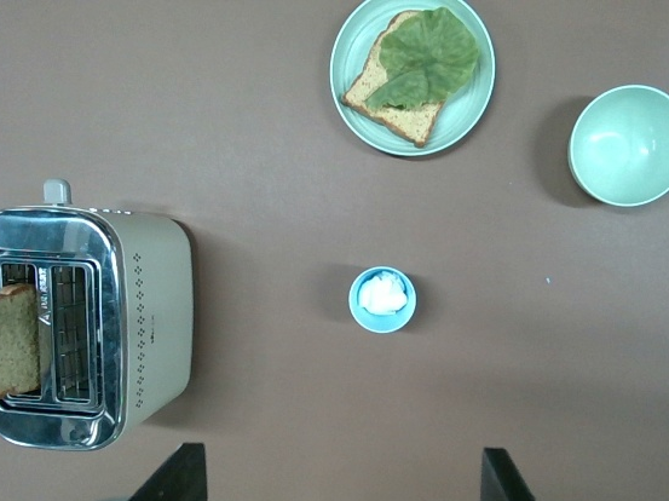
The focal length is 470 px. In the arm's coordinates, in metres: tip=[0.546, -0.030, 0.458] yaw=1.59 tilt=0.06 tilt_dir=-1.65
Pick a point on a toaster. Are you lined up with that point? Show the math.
Toaster: pixel (110, 271)
Spot straight below the gripper: (385, 316)
Error right in the image: about -0.264 m
Error up in the image: about 0.066 m
Image right, in the arm's axes = (cos(yaw), sin(yaw)) = (cos(1.59), sin(1.59)) = (-0.019, 1.000)
Image up, in the arm's axes = (-sin(yaw), cos(yaw)) = (-1.000, -0.019)
Move = error right * image right + error up * image up = -0.264 * (-0.019, 1.000) + 0.066 * (-1.000, -0.019) = (-0.061, -0.265) m
Target = tip + move = (0.546, -0.030) + (-0.061, -0.265) = (0.485, -0.295) m
Distance to move = sqrt((-0.061)^2 + (-0.265)^2) = 0.272 m
Lined up (within 0.02 m)? 0.272 >= 0.02, so no
